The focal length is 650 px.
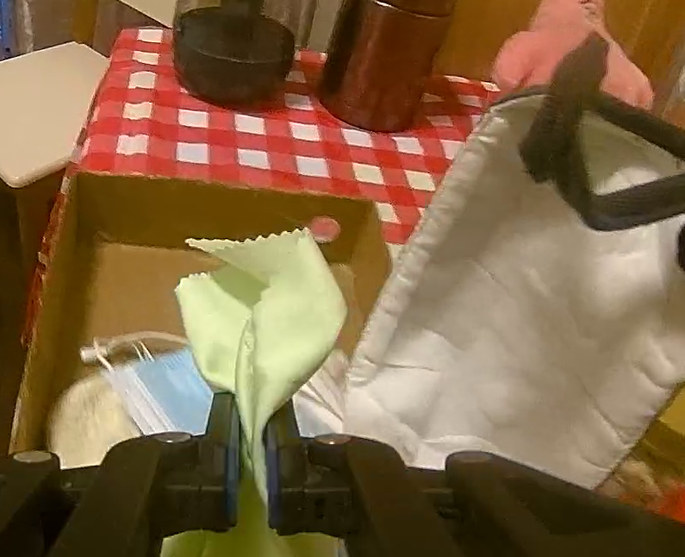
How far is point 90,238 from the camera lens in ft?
1.451

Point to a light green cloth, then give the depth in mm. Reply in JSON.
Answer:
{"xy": [264, 311], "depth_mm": 148}

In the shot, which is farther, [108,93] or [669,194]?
[108,93]

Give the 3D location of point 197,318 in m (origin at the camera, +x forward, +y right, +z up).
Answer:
(0.159, -0.036, -0.010)

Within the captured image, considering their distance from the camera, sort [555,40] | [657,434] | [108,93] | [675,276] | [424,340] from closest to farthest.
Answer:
[675,276] < [424,340] < [657,434] < [108,93] < [555,40]

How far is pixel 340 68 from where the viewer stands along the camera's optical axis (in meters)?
0.639

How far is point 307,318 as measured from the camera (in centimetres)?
14.7

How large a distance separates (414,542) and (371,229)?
1.314 ft

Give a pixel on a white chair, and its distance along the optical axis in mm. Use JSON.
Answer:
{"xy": [31, 105], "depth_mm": 1092}

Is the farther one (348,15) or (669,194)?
(348,15)

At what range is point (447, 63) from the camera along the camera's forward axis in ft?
2.606

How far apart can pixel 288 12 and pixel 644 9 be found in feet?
1.684

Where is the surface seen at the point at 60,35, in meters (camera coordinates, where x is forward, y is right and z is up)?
(1.518, -0.743, 0.653)

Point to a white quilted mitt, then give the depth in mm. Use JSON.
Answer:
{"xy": [532, 311], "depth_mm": 199}

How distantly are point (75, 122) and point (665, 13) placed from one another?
100.7 centimetres

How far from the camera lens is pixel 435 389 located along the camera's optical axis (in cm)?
23.4

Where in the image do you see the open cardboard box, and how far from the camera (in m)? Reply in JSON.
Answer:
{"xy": [221, 216], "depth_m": 0.455}

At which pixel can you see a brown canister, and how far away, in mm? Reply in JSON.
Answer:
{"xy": [394, 27], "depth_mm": 593}

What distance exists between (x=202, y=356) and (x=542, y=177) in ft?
0.292

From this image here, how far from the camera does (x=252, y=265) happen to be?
0.161m

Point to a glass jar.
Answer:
[238, 27]

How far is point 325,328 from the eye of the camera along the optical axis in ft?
0.476

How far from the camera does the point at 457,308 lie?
220 mm
